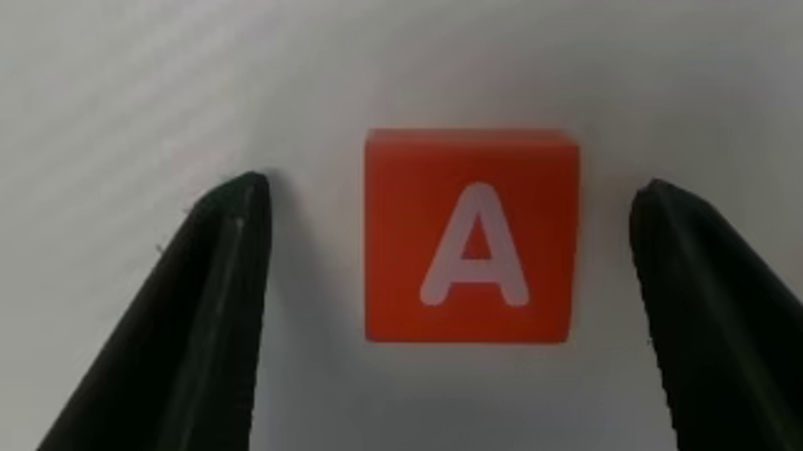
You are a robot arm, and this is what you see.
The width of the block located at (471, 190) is 0.03 m.
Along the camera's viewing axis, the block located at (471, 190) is 0.11 m out.
